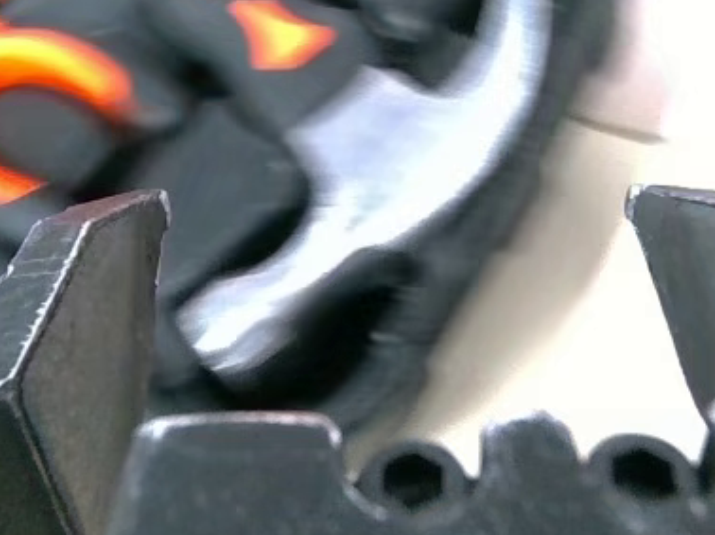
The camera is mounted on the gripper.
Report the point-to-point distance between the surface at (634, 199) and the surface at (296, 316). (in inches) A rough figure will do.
3 inches.
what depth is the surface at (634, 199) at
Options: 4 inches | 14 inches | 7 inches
4 inches
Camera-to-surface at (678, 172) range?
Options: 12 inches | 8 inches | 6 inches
6 inches
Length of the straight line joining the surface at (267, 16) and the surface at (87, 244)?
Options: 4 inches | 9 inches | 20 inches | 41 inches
4 inches
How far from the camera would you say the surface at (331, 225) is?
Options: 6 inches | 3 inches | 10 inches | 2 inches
6 inches
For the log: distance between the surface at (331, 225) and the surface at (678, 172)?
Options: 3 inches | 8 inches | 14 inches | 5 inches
3 inches
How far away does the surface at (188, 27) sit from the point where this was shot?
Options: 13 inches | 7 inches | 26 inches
7 inches
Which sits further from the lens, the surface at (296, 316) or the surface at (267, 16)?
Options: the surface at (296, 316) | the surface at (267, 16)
the surface at (267, 16)
